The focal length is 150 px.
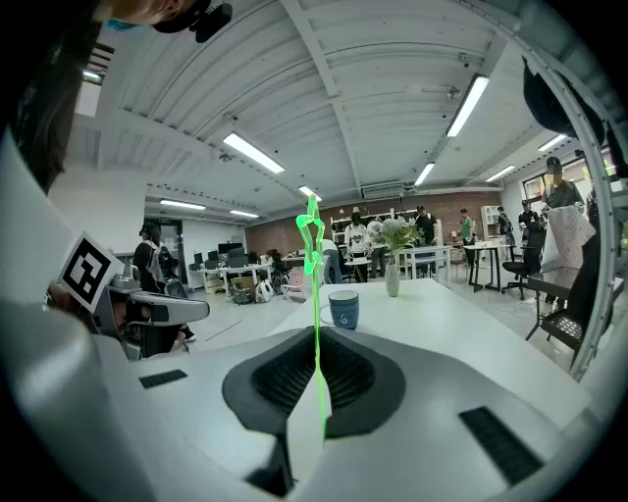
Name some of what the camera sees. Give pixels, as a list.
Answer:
- green star stick [316, 303]

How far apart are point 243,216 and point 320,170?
4.163m

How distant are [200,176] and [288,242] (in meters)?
4.005

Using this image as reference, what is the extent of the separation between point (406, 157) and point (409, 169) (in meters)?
0.834

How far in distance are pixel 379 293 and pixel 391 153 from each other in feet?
13.889

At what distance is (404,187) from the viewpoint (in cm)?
504.3

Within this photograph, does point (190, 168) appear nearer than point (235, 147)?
No

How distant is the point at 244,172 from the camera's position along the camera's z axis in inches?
141.77

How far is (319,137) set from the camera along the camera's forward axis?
2.764 meters

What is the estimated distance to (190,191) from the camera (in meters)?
3.850

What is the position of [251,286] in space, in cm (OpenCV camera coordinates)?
(-186.2, 105.0, 399.9)

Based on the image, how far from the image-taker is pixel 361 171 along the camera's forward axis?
4366mm

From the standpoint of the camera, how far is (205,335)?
215.3 cm

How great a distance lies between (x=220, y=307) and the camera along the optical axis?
3605mm

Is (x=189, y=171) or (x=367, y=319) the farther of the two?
(x=189, y=171)

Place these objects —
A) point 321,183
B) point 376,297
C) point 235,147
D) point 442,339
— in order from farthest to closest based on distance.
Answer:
1. point 321,183
2. point 235,147
3. point 376,297
4. point 442,339

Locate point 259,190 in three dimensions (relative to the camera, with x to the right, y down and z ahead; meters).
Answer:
(-2.067, -2.136, 4.976)

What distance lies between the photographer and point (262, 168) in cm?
365.1
